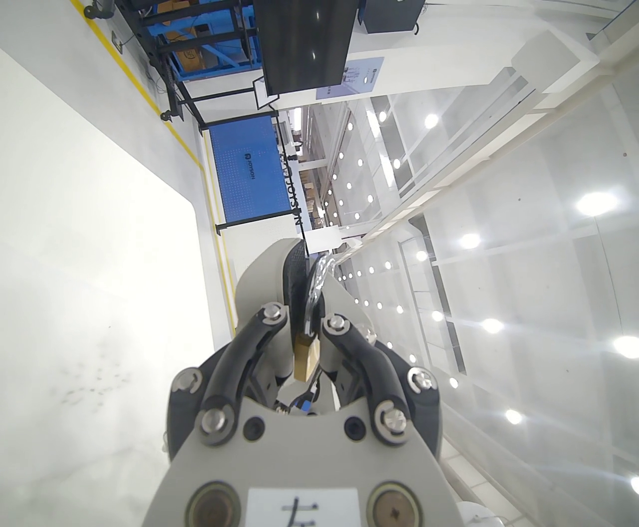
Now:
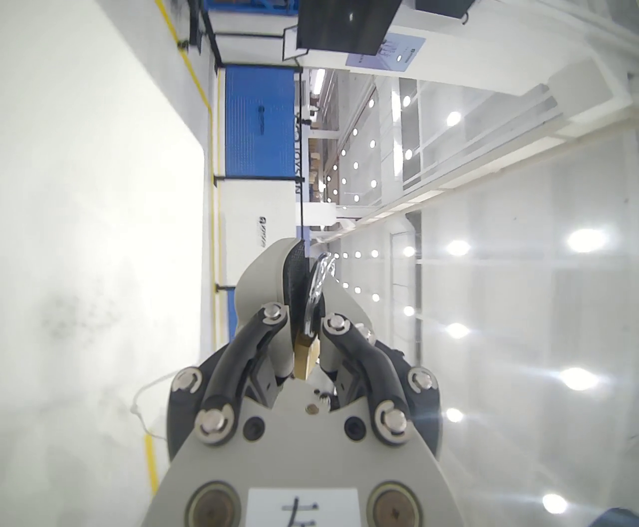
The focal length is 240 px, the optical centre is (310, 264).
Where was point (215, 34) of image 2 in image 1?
[194, 100]
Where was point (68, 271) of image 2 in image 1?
[69, 341]
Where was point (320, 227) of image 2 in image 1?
[328, 251]
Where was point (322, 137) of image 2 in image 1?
[311, 167]
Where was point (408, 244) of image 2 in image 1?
[419, 249]
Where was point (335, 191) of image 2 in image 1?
[335, 214]
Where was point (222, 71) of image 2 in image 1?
[206, 130]
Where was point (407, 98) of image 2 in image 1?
[382, 113]
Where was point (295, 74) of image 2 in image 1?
[272, 118]
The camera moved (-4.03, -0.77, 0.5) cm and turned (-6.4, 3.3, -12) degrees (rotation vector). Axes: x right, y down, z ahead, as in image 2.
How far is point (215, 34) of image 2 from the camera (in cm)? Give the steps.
Match in image 1: (194, 100)
Lens distortion: too large to triangulate
Depth by eye ~ 242.8 cm
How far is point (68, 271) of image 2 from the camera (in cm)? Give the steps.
Match in image 1: (69, 341)
Lens distortion: too large to triangulate
Depth by eye ~ 22.9 cm
